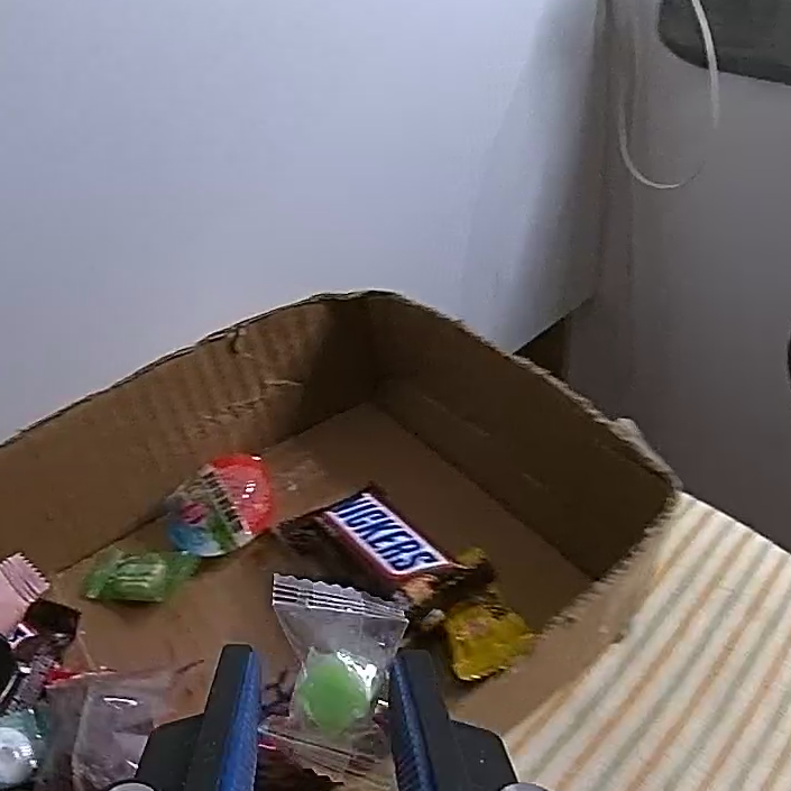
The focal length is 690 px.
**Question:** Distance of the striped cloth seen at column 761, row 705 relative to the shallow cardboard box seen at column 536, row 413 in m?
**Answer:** 0.125 m

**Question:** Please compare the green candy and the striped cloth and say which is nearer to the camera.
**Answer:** the green candy

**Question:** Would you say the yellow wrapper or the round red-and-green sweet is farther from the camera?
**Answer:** the round red-and-green sweet

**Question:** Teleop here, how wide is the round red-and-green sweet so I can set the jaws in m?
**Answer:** 0.042 m

